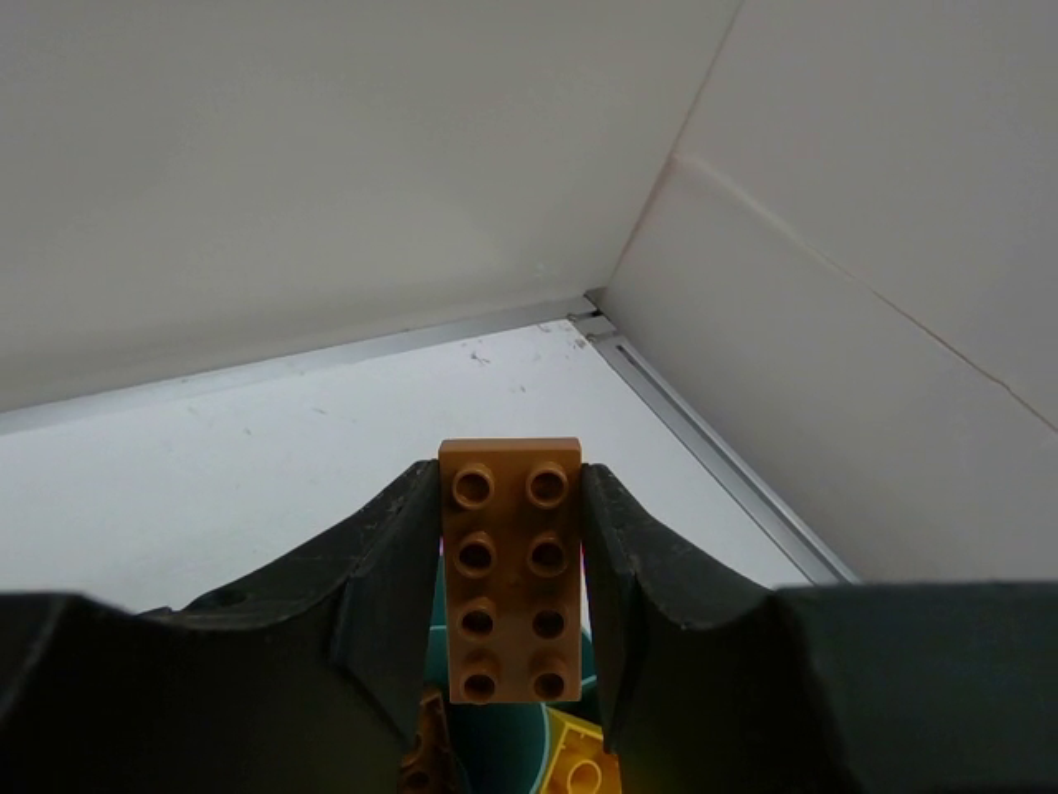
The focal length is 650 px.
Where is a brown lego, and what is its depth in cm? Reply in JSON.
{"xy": [508, 488], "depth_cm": 14.1}
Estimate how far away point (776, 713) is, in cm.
3.9
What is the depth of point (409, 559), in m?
0.108
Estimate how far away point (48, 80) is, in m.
0.275
